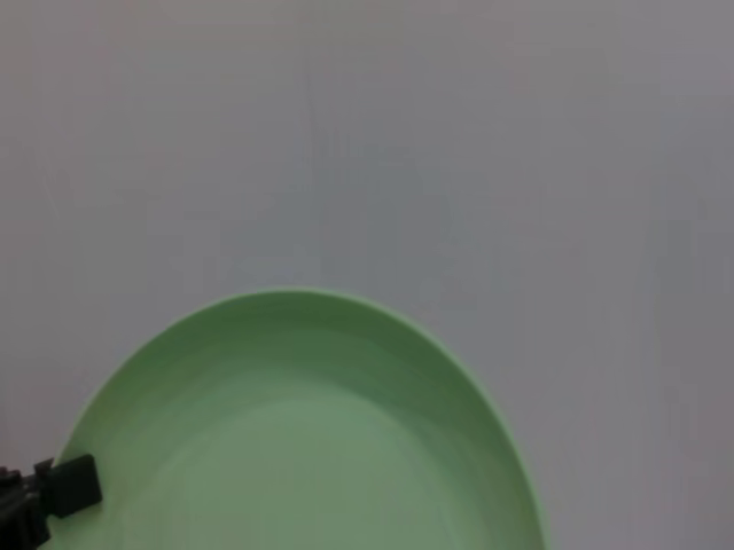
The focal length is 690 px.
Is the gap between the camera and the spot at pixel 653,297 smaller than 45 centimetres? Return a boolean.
True
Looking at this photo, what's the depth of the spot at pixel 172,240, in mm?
384
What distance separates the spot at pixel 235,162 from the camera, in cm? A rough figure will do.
38
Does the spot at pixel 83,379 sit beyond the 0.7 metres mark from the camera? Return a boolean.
False
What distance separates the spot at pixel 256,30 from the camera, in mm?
387
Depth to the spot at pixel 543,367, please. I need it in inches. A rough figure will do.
14
